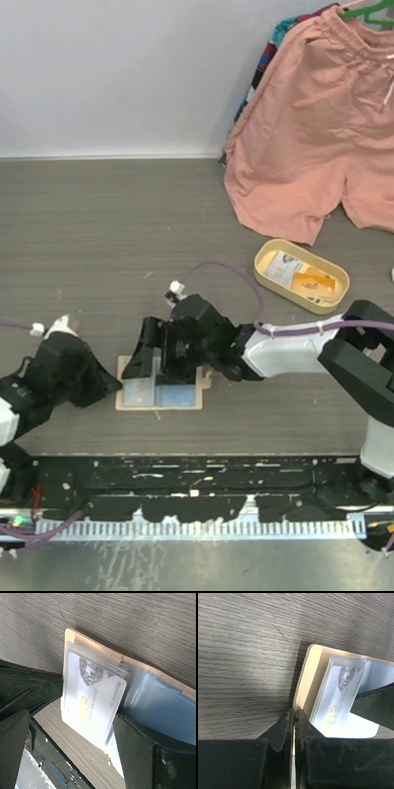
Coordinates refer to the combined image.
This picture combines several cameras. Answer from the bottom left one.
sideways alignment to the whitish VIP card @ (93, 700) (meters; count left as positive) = -0.020
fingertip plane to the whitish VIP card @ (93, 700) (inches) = 0.3
